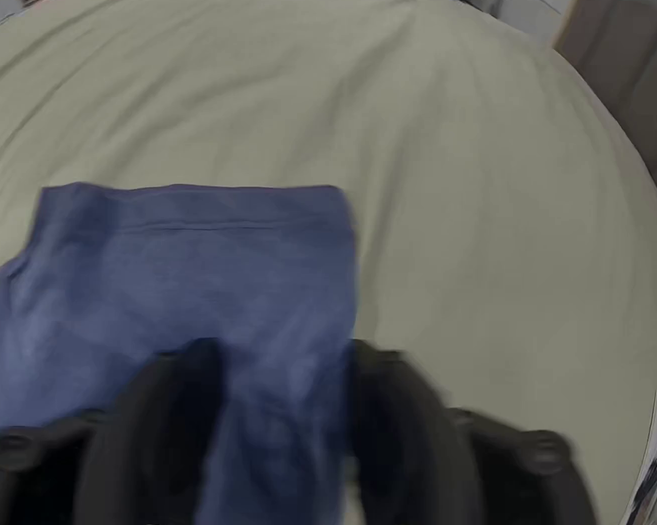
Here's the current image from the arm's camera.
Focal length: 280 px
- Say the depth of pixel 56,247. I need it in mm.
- Around 82 millimeters
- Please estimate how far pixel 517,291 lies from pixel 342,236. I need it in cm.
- Around 10.6 centimeters
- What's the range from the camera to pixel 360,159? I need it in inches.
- Around 5.9 inches
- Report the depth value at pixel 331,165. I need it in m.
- Around 0.143 meters
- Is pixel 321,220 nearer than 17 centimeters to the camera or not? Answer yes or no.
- Yes
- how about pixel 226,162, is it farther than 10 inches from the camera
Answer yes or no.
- No
